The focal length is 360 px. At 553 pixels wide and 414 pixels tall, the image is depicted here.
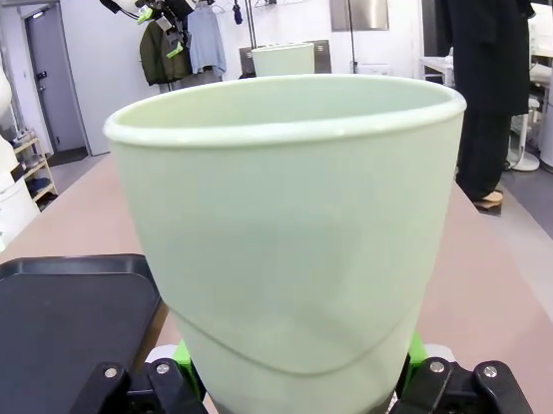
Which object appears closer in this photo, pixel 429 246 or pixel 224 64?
pixel 429 246

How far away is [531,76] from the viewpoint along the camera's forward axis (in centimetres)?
221.1

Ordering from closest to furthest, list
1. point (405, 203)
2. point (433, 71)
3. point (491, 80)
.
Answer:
point (405, 203)
point (491, 80)
point (433, 71)

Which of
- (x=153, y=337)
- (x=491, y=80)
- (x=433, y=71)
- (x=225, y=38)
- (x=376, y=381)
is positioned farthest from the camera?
(x=225, y=38)

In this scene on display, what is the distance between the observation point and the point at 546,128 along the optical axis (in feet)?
6.946

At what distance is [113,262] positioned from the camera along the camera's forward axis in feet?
1.040

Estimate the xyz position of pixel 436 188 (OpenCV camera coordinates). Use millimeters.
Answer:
(31, -4, 64)

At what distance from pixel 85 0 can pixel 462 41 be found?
372.2cm

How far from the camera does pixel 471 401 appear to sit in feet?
0.269

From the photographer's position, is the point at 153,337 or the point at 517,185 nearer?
the point at 153,337

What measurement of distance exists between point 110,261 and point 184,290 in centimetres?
28.5

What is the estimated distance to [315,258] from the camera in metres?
0.060

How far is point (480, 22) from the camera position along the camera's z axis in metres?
1.391

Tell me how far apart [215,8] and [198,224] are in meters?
3.868

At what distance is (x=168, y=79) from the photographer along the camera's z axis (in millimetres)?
3507

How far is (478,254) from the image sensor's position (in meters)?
0.272

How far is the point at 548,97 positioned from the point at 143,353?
3.006 meters

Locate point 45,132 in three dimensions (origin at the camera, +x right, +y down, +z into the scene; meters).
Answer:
(-3.156, -1.025, 4.166)

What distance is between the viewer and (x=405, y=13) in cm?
332.4

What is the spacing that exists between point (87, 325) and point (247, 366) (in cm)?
24.0

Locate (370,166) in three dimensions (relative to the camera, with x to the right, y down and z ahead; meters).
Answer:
(0.015, -0.006, 0.055)

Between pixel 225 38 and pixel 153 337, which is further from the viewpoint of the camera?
pixel 225 38

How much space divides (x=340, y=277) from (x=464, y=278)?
0.768 feet
